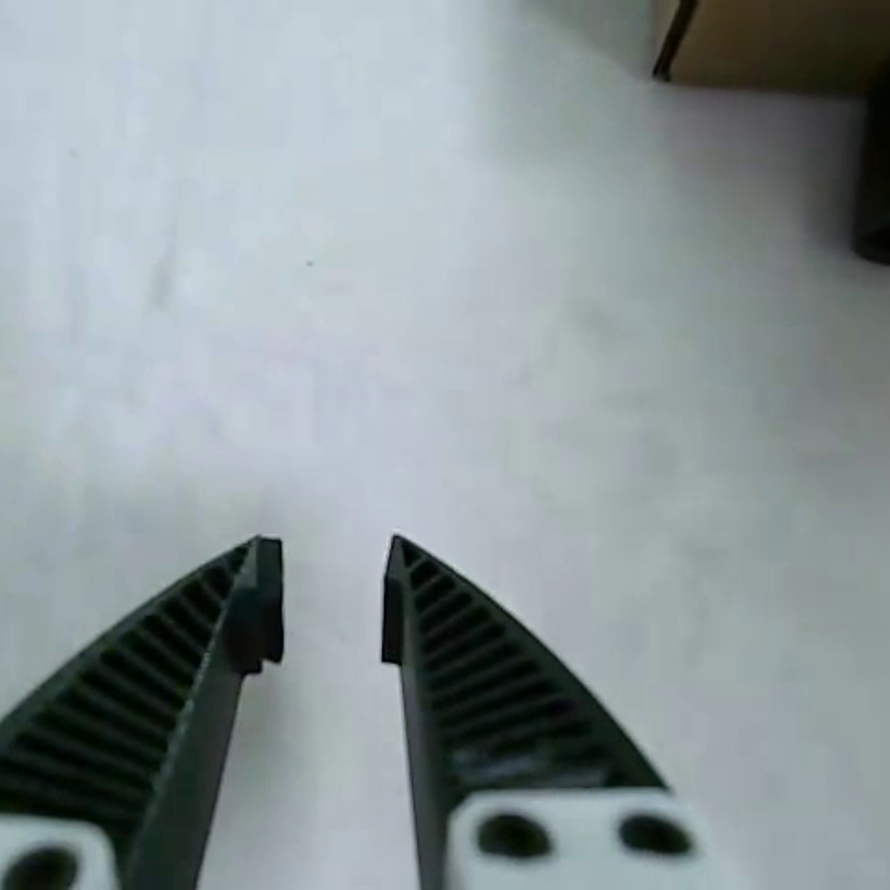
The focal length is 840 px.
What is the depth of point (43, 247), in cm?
18.4
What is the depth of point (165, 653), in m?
0.103
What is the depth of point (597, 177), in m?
0.178
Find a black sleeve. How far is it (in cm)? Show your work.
Position in the image: (887, 186)
Edges: (884, 65), (884, 264)
Span in the image = 264 − 65 = 199 px
Physical span ≈ 3.9 cm
Depth = focal length × physical span ÷ span in the image = 840 × 3.9 ÷ 199 = 16.5 cm
